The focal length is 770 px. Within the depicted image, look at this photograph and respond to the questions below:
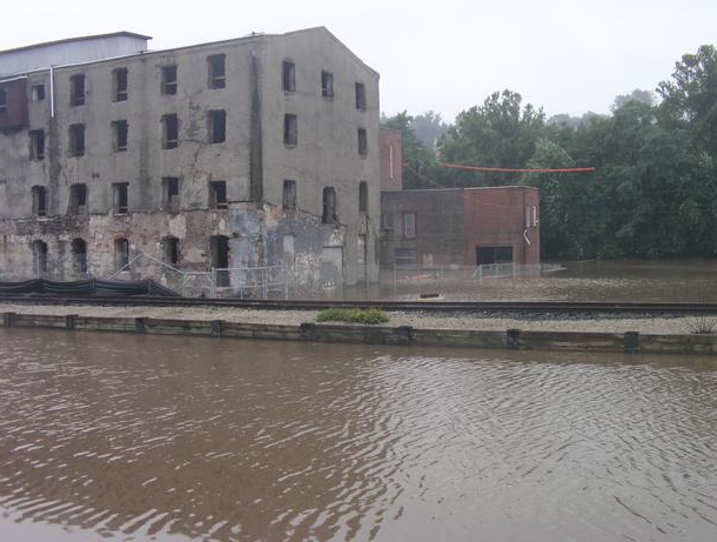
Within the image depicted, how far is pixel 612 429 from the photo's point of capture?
10.2 metres

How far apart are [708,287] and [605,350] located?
64.3ft

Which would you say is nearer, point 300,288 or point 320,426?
point 320,426

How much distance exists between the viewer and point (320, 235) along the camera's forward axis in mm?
34830

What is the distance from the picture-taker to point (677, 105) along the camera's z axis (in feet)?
210

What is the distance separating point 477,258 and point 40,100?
86.6 ft

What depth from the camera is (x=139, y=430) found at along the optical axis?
419 inches

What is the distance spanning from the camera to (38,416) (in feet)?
38.1

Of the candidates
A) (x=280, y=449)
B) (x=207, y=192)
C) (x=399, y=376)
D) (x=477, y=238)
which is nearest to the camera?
(x=280, y=449)

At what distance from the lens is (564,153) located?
2451 inches

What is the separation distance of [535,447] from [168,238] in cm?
2643

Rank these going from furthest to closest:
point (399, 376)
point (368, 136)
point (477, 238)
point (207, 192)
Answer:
1. point (477, 238)
2. point (368, 136)
3. point (207, 192)
4. point (399, 376)

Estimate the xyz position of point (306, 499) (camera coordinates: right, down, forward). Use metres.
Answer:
(-0.53, 2.31, 7.85)

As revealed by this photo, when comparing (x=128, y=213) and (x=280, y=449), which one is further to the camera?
(x=128, y=213)

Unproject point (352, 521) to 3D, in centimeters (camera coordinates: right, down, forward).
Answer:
(-6, 233, 722)

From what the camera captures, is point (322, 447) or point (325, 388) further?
point (325, 388)

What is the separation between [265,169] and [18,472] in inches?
929

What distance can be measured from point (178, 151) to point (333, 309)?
52.6 ft

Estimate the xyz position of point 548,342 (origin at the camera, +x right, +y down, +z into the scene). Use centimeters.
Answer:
(410, 155, 1671)

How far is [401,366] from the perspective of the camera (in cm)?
1549

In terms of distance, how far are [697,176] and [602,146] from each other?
26.6 feet

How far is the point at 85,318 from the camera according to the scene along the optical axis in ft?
73.8

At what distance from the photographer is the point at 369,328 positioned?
18.5 metres
